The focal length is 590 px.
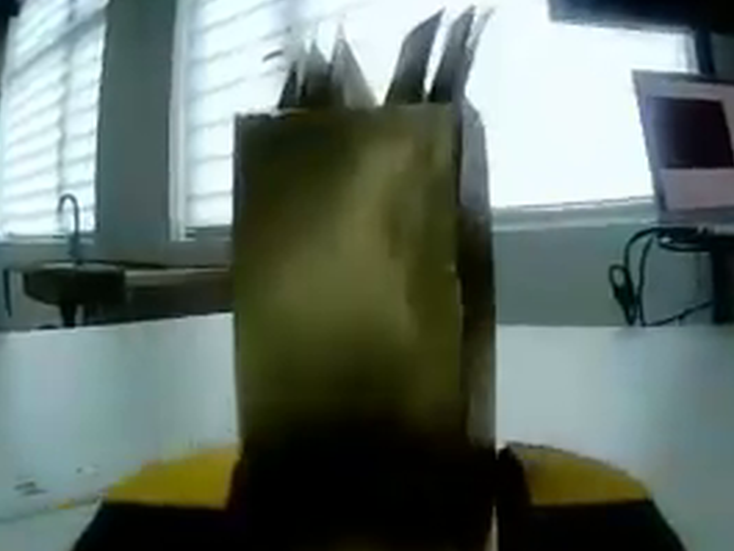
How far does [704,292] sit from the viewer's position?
1018 mm

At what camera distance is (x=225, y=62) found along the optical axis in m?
1.994

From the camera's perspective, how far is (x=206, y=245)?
2.070 metres

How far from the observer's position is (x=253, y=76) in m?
1.900

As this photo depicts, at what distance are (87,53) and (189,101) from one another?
1147 mm

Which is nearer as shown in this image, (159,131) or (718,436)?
(718,436)

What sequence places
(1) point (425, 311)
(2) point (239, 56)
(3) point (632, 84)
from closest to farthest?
(1) point (425, 311)
(3) point (632, 84)
(2) point (239, 56)

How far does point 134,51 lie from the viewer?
2385 mm

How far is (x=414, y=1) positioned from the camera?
1.480m

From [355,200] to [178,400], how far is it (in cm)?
44.1

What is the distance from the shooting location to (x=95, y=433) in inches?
15.10

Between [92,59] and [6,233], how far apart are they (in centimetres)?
160.0

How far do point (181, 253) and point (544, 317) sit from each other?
4.686 ft

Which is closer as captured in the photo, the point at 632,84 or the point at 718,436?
the point at 718,436

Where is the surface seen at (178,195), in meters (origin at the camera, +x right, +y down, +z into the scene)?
(-0.719, -0.292, 2.145)

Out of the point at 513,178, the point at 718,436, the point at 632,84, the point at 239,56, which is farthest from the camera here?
the point at 239,56

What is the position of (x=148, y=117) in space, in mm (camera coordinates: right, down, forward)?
(-932, -643, 2296)

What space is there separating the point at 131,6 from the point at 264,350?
2.853 m

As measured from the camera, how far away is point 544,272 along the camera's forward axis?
1281mm

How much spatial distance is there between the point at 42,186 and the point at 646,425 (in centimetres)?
351.6

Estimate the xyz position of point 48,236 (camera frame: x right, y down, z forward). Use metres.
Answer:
(-1.817, -0.166, 3.000)

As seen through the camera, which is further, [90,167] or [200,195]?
[90,167]

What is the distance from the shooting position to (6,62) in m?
3.652
